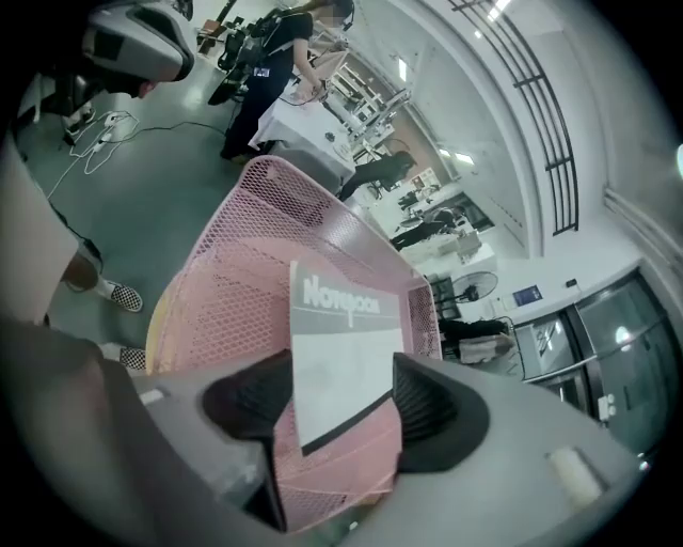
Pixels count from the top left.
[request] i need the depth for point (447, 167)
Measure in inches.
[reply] 150.8 inches
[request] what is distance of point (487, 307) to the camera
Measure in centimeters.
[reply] 212.6 centimeters
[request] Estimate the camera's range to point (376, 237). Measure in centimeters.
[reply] 17.3 centimeters
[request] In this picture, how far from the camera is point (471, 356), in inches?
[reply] 71.6 inches
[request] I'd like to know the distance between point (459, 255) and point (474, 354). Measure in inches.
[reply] 76.1 inches
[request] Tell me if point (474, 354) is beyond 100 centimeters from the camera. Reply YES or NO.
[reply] YES
